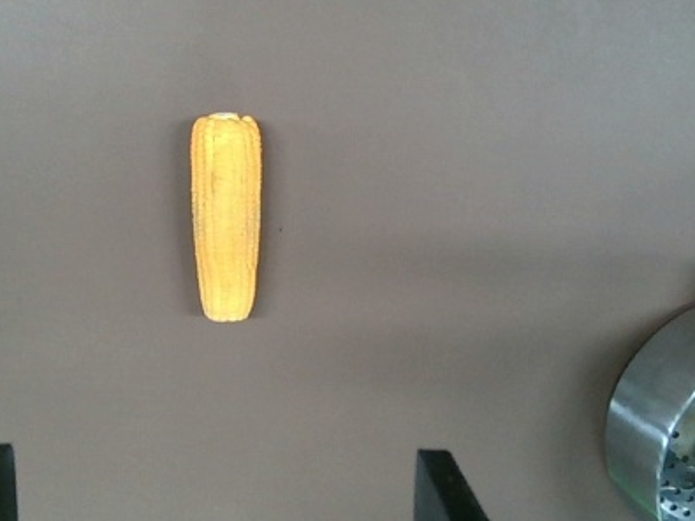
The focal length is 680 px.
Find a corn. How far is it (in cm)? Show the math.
Location: (224, 139)
Edges: (226, 113), (226, 321)
Size in the image = 321 - 113 = 208 px
Actual size ≈ 15.4 cm
Distance from the camera = focal length · actual size / size in the image = 680 · 15.4 / 208 = 50.3 cm
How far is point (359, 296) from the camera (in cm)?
54.8
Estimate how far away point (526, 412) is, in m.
0.572
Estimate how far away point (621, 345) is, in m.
0.564
